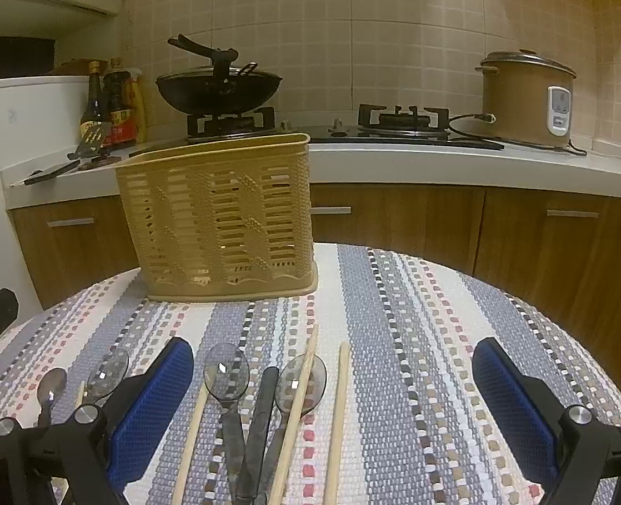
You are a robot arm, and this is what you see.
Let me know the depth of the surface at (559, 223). 0.521 m.
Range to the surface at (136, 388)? 0.081 m.
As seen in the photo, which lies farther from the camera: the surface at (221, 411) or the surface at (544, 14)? The surface at (544, 14).
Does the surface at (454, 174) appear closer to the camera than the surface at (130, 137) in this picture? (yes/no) Yes.
